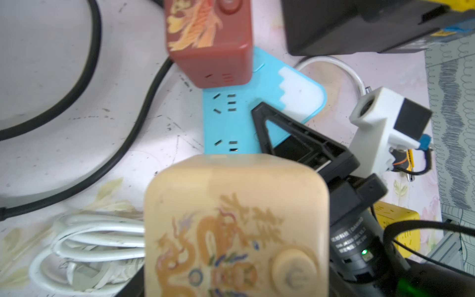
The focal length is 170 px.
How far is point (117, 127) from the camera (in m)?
0.163
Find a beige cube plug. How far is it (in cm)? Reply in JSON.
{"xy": [236, 226], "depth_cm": 5.0}
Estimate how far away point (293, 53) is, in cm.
22.7
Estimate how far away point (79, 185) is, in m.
0.149
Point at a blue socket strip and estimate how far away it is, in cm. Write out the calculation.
Pixel: (231, 121)
Opposite edges: (204, 149), (297, 70)
Size in the image = sqrt((297 - 204)**2 + (149 - 70)**2) = 122 px
Real size ~ 11.1 cm
Depth = focal length * real size / size in the image = 170 * 11.1 / 122 = 15.5 cm
